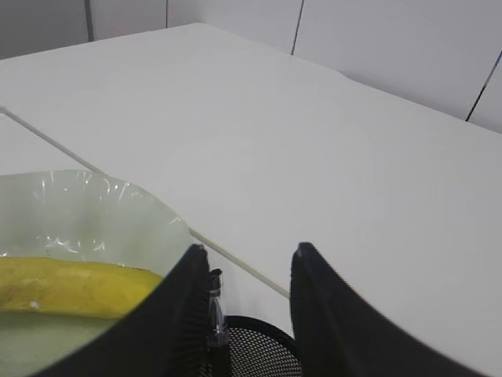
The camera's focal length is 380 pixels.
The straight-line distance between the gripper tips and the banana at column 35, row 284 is 223 millimetres.
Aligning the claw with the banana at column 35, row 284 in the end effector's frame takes 149 millimetres to the left and 112 millimetres down.
